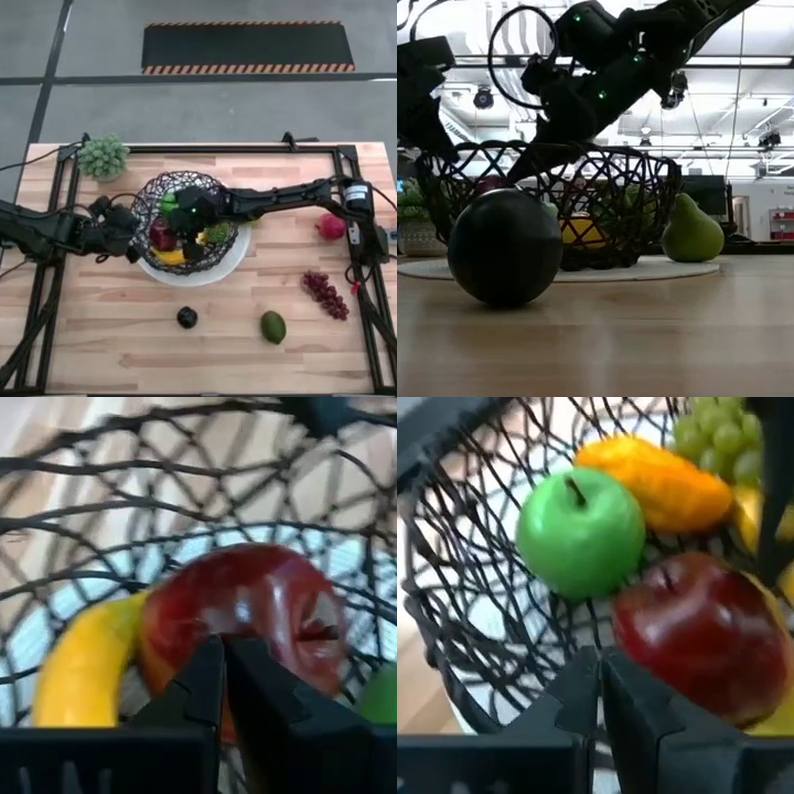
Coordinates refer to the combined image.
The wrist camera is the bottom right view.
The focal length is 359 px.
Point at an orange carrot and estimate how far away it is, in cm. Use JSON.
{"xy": [662, 478], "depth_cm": 23.0}
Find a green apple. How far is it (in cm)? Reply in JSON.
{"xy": [580, 528], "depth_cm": 19.8}
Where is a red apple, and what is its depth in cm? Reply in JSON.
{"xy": [708, 635], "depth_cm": 13.7}
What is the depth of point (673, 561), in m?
0.160
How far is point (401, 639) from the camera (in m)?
0.271
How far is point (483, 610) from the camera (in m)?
0.267
